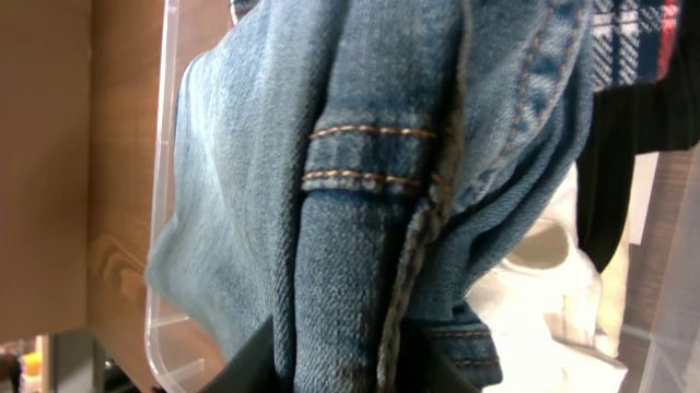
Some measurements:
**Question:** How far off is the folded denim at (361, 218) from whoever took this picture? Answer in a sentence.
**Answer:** The camera sees the folded denim at (361, 218) at a depth of 6.3 cm.

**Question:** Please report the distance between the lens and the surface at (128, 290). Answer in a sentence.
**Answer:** The z-distance from the camera to the surface at (128, 290) is 62.1 cm.

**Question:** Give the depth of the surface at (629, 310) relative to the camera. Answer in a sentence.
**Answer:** The surface at (629, 310) lies at roughly 18.0 cm from the camera.

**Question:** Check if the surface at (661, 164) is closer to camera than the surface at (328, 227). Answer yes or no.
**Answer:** no

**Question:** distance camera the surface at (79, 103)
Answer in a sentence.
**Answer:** The depth of the surface at (79, 103) is 74.1 cm.

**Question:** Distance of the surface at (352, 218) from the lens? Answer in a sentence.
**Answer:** The scene depth at the surface at (352, 218) is 6.3 cm.

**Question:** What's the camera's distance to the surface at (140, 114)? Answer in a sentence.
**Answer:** The surface at (140, 114) sits 57.9 cm from the camera.

